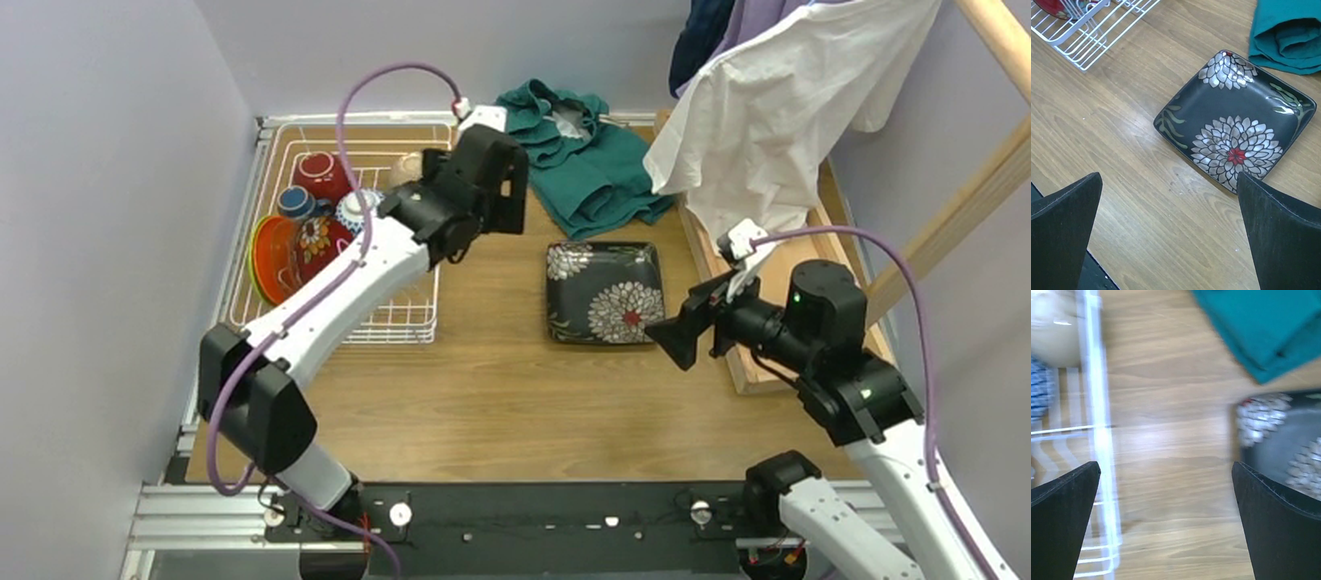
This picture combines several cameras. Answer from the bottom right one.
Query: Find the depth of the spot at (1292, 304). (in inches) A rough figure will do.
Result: About 12 inches.
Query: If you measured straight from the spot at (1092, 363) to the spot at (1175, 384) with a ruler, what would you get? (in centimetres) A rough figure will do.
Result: My estimate is 13 centimetres.
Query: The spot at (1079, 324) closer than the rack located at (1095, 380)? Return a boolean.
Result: True
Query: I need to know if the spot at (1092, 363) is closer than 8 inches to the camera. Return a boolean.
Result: False
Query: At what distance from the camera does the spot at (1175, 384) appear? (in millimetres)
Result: Around 361 millimetres.
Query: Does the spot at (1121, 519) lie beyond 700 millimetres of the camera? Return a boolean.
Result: False
